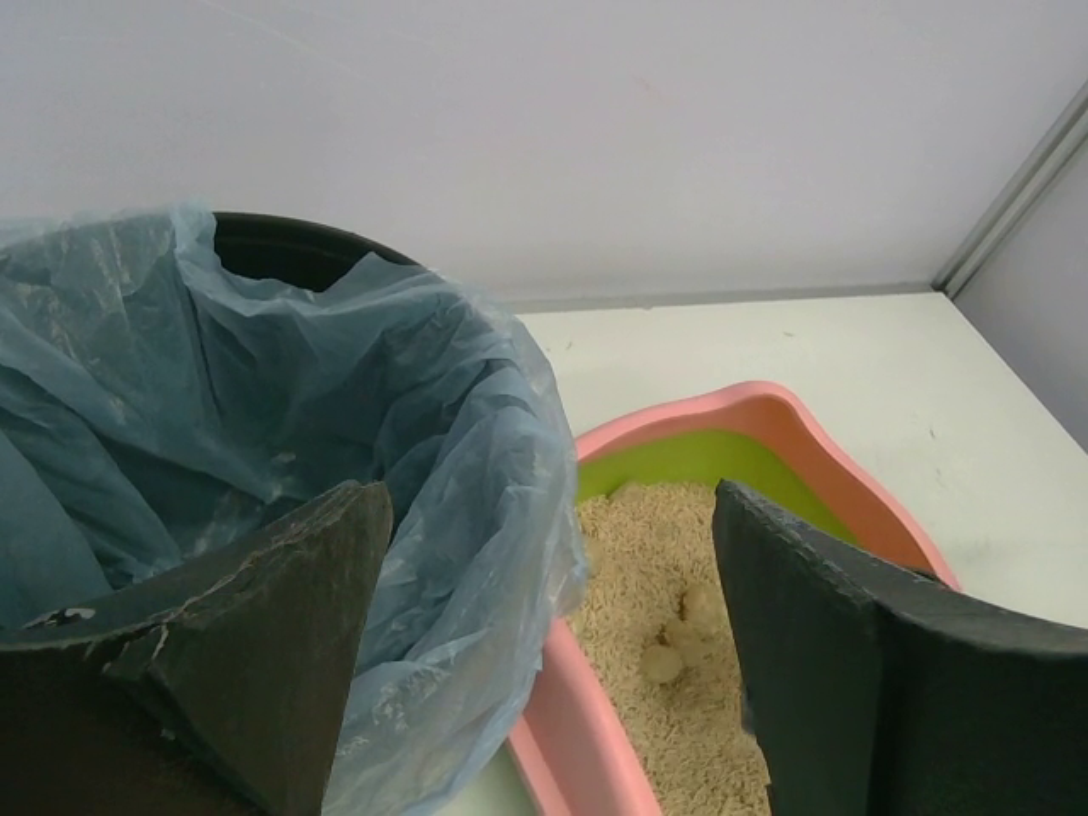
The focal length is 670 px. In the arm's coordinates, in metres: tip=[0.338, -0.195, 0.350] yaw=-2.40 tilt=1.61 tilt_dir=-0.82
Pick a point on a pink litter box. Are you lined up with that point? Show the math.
Pink litter box: at (750, 432)
Going straight down, the gripper lands at: (504, 627)
Error right in the picture ≈ 0.183 m
Error up in the picture ≈ 0.224 m
Picture right, in the arm's axes = (cos(yaw), sin(yaw)) = (cos(-2.40), sin(-2.40)) = (-0.737, -0.675)
Picture up, in the arm's axes = (-sin(yaw), cos(yaw)) = (0.675, -0.737)
Move = error right × picture right + error up × picture up = 0.183 × (-0.737, -0.675) + 0.224 × (0.675, -0.737) = (0.016, -0.289) m
Target = tip + move = (0.338, -0.195) + (0.016, -0.289) = (0.354, -0.484) m
Length of the move = √(0.016² + (-0.289)²) = 0.289 m
Lined up (within 0.02 m)? 0.289 ≥ 0.02, so no
